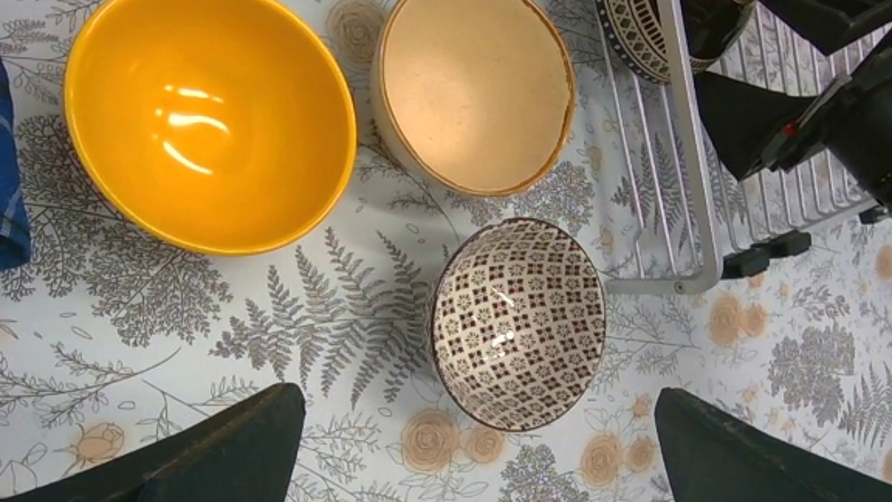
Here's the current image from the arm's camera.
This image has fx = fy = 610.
Measured at the fingertips, my distance to the beige bowl @ (473, 76) is 25.1 centimeters.
The orange-yellow bowl @ (211, 107) lies at roughly 27.5 centimeters from the camera.
Measured against the claw, the orange-yellow bowl @ (211, 107) lies left.
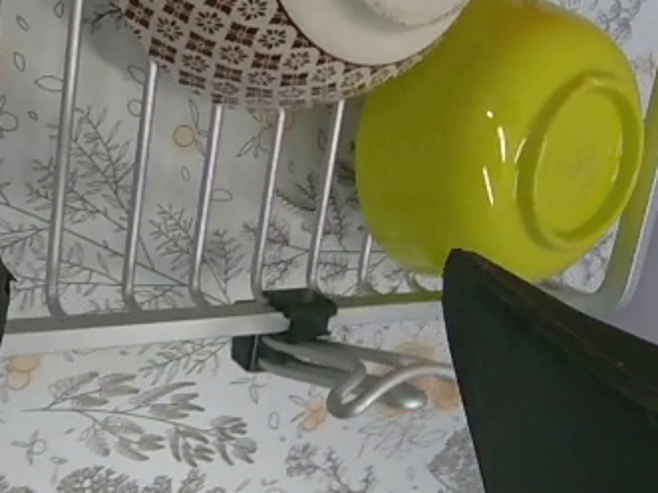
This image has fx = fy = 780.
Measured at the fingertips, my distance to the dish rack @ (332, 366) is 9.0 centimeters.
The lime green bowl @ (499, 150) lies at roughly 23.8 centimeters from the camera.
Measured against the claw, the lime green bowl lies right.
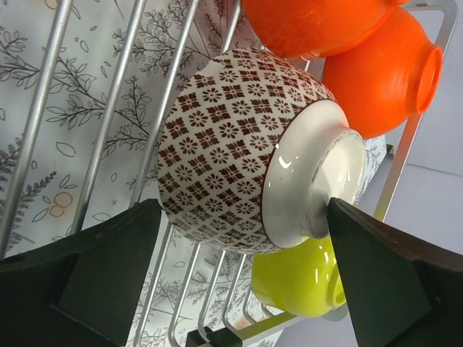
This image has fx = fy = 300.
Measured at the fingertips, my distance to the dish rack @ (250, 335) is 11.1 centimeters.
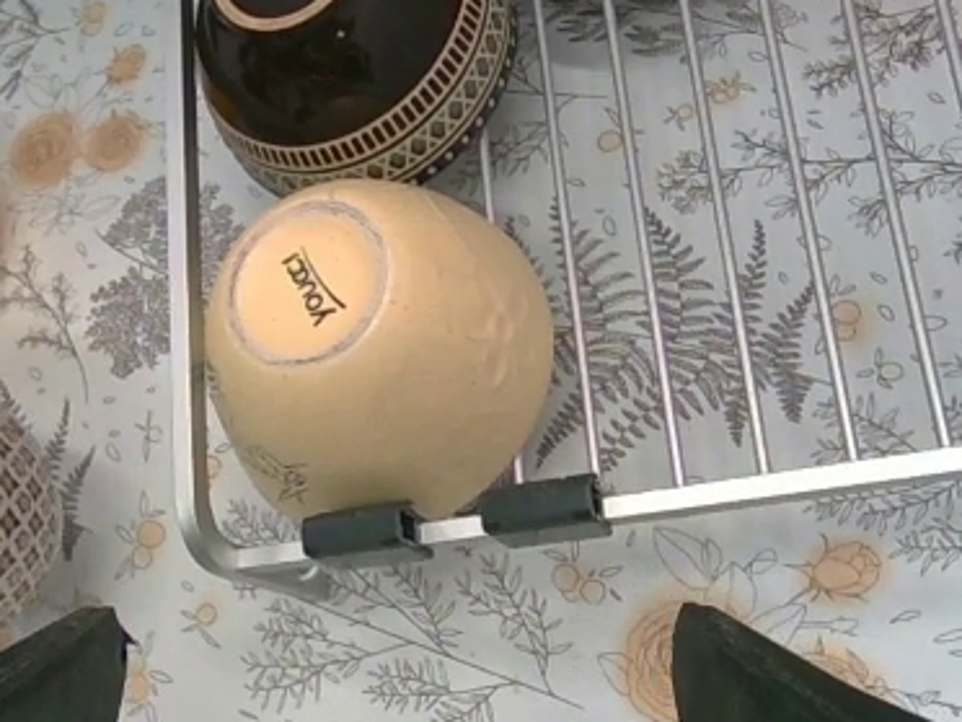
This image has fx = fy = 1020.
Measured at the fingertips, my distance to the dark brown bowl @ (355, 11) is 22.1 centimeters.
